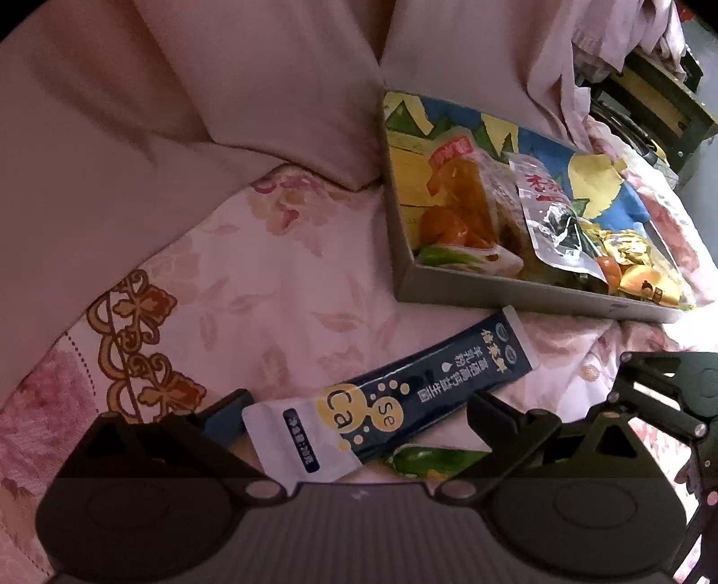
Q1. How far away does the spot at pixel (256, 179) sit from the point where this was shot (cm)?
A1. 21.2 centimetres

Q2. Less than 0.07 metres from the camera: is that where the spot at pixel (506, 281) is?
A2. no

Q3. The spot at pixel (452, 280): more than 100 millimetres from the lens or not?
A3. yes

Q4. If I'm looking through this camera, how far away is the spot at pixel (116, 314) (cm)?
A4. 13.5 centimetres

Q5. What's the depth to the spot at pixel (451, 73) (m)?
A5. 0.332 metres

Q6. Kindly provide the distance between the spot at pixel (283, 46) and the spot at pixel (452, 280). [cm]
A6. 22.7 centimetres

